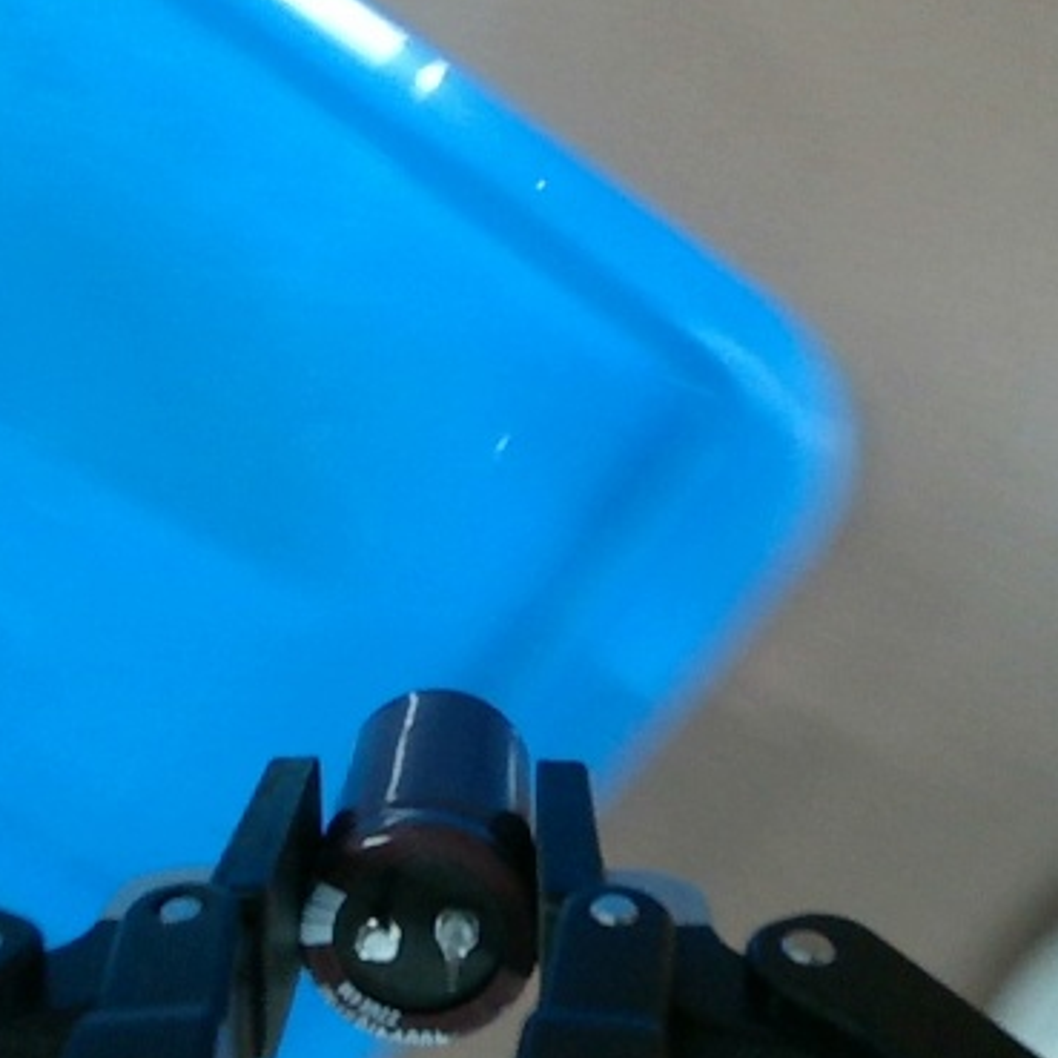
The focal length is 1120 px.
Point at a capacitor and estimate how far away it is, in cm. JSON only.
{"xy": [414, 870], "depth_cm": 14.1}
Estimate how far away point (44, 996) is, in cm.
11.0
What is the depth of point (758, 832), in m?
0.274
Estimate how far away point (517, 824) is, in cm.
15.2
